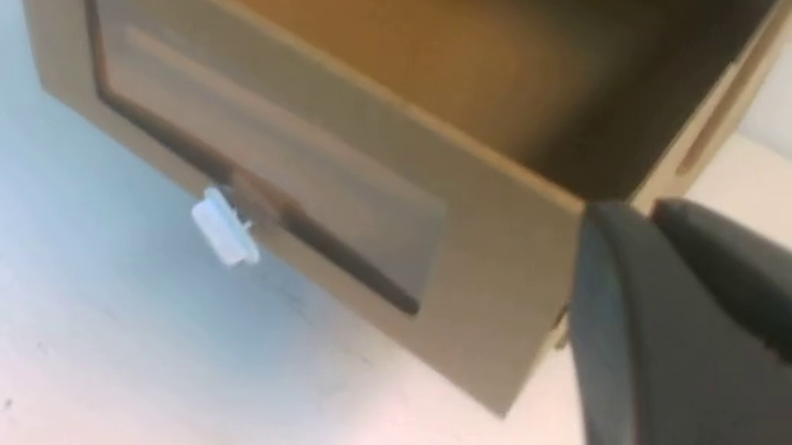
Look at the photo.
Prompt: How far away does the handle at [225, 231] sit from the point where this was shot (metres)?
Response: 0.393m

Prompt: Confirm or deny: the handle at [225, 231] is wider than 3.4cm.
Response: no

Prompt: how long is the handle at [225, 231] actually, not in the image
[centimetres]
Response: 3.6cm

